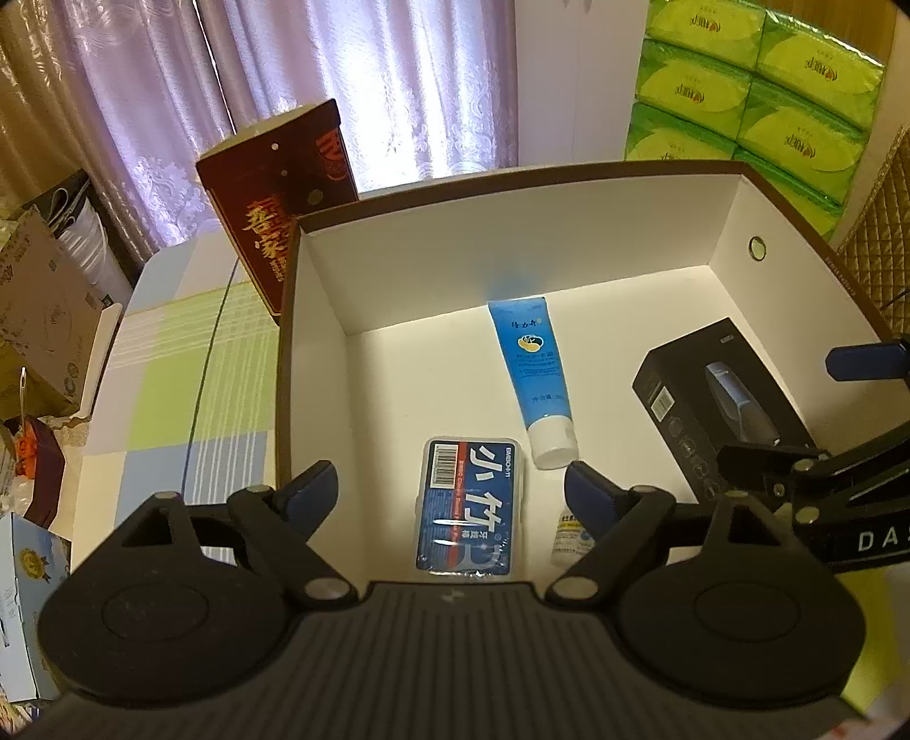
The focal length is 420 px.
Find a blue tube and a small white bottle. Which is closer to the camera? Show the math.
Blue tube: pixel (532, 364), depth ≈ 28.8 cm
Small white bottle: pixel (569, 532), depth ≈ 23.1 cm
Comparison: 23.1 < 28.8
Closer to the camera: small white bottle
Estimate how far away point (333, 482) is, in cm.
12.2
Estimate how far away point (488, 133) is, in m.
1.163
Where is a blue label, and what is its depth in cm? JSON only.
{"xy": [467, 509], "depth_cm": 21.7}
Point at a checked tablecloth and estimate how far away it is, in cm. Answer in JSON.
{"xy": [170, 370], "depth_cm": 33.0}
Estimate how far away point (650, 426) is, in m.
0.266
